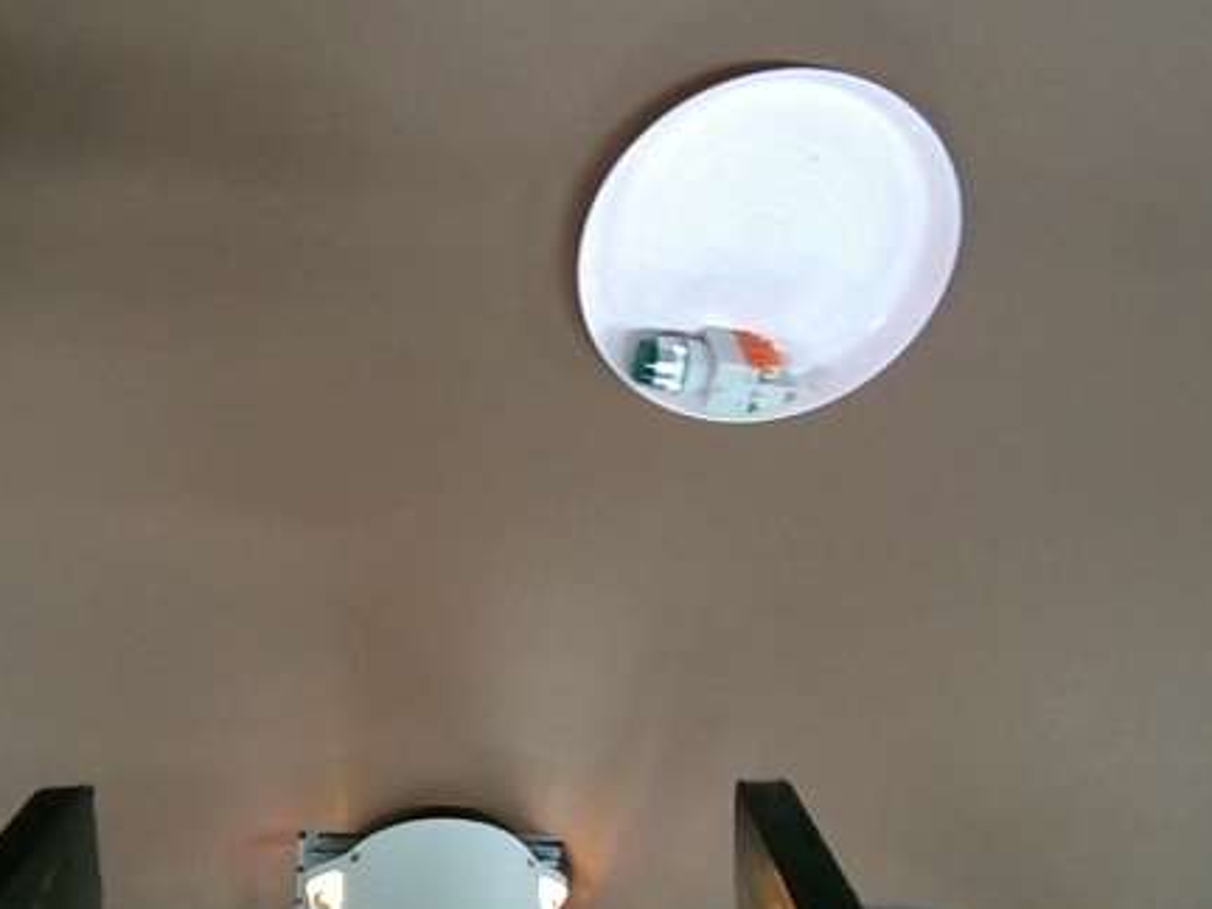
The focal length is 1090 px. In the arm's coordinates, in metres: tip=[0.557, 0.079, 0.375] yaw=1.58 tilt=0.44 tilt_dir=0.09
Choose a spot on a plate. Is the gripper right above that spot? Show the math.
Plate: pixel (784, 209)
Spot straight below the gripper: (422, 94)
Offset right in the picture ≈ 0.172 m
Offset up in the picture ≈ -0.059 m
Picture right, in the arm's axes = (cos(yaw), sin(yaw)) = (cos(1.58), sin(1.58)) = (-0.009, 1.000)
Picture up, in the arm's axes = (-sin(yaw), cos(yaw)) = (-1.000, -0.009)
Move = offset right · picture right + offset up · picture up = 0.172 · (-0.009, 1.000) + (-0.059) · (-1.000, -0.009) = (0.057, 0.173) m
New position = tip + move = (0.557, 0.079) + (0.057, 0.173) = (0.614, 0.252) m
Distance to move = √(0.057² + 0.173²) = 0.182 m
Lined up (within 0.02 m)? 0.182 ≥ 0.02, so no
